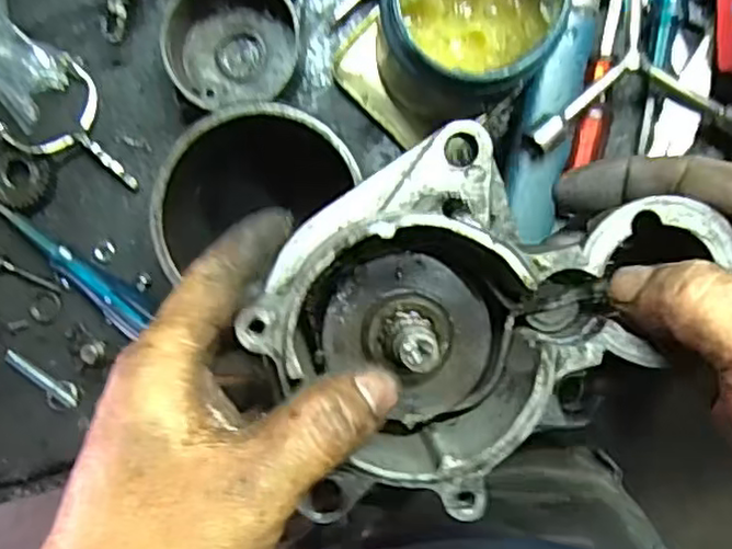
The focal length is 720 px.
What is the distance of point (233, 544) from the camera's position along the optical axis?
0.200m

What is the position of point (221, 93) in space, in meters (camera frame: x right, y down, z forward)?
(-0.093, -0.114, 0.452)

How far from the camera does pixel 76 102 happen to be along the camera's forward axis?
0.459m

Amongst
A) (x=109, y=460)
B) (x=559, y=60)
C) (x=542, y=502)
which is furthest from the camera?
(x=542, y=502)

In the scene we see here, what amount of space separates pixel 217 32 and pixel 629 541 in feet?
1.361

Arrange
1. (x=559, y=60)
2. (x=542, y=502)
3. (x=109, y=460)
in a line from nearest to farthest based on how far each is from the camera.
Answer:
(x=109, y=460) < (x=559, y=60) < (x=542, y=502)

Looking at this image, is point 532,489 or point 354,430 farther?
point 532,489

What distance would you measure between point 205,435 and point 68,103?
328 millimetres

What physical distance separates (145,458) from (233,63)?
311 mm

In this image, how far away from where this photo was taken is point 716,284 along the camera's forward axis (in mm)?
211

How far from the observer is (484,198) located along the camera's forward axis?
28.1cm

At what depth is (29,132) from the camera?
45.5 cm

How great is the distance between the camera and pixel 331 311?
10.24 inches

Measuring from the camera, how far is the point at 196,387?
223 millimetres

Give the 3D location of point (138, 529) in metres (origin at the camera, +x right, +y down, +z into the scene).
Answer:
(-0.065, 0.073, 0.199)

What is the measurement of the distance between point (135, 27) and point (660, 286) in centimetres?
37.1

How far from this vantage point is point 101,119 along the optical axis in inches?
18.01

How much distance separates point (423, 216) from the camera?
228 mm

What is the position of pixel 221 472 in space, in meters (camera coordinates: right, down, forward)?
(-0.042, 0.057, 0.204)

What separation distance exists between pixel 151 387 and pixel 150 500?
3.3 centimetres

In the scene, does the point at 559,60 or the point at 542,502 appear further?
the point at 542,502
